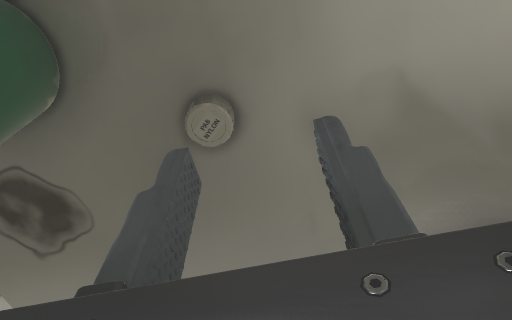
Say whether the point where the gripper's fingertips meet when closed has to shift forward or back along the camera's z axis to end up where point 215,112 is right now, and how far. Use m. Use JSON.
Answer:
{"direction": "forward", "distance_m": 0.077}

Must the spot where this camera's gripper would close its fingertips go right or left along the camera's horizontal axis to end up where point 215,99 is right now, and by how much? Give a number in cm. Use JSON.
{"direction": "left", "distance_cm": 2.6}

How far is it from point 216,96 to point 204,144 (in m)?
0.034

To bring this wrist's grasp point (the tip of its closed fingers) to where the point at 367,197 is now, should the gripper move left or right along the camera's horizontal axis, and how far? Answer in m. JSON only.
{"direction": "right", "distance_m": 0.030}

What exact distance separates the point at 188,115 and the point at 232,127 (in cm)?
3.0

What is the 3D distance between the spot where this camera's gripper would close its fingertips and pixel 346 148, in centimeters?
4.7

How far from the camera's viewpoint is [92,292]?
3.30 inches

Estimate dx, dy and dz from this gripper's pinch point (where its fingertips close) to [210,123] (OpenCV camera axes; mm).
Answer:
(-29, -21, 80)

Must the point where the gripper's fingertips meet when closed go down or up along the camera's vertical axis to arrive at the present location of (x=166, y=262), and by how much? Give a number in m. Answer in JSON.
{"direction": "down", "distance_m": 0.033}

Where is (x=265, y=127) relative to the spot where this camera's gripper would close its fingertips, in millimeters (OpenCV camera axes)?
(7, -20, 102)

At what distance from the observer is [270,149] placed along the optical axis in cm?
26.4

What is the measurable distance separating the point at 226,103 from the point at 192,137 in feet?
0.107

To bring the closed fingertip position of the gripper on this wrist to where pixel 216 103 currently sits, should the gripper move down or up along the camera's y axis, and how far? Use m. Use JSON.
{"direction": "up", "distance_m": 0.034}

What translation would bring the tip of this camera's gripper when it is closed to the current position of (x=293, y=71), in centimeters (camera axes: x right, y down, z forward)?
(2.5, -5.6, 8.2)

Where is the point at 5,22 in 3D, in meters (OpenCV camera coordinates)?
(-0.137, -0.075, 0.194)

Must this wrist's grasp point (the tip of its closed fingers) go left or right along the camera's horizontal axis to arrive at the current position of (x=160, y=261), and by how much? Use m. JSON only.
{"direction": "left", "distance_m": 0.027}

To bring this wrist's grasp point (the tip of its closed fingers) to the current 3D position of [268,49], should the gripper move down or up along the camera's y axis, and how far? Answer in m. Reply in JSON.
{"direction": "up", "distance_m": 0.068}

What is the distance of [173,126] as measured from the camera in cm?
25.4

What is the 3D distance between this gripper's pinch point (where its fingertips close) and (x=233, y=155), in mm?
115

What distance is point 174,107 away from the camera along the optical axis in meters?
0.247
